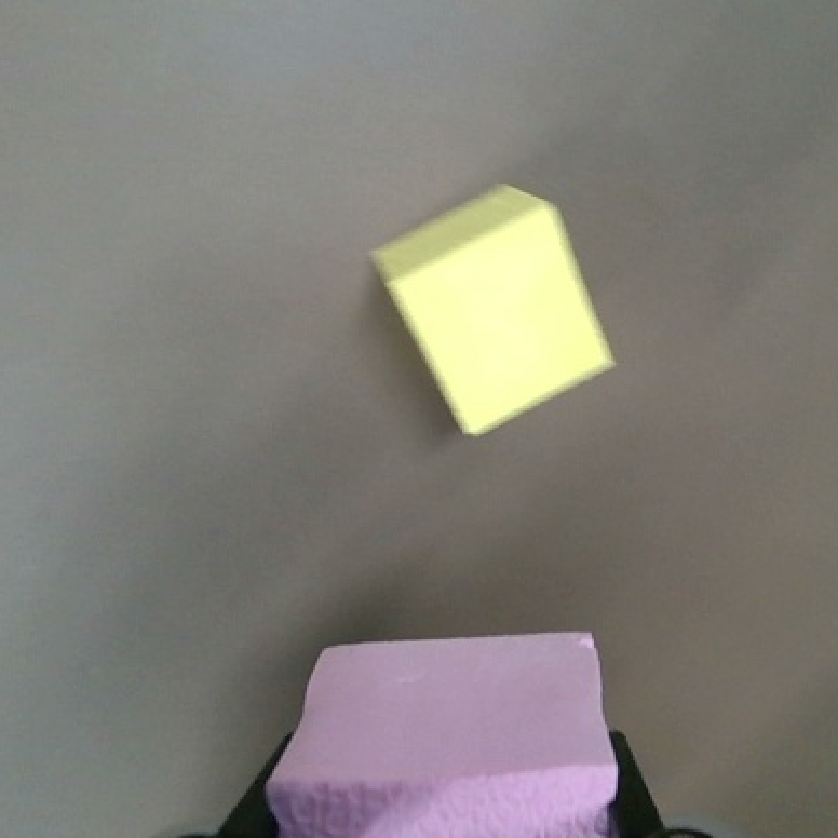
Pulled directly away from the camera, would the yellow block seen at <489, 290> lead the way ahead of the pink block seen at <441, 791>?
Yes.
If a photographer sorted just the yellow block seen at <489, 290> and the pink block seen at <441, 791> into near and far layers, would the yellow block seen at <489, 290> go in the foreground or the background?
The background.
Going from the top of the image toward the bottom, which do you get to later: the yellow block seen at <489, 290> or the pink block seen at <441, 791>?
The pink block.
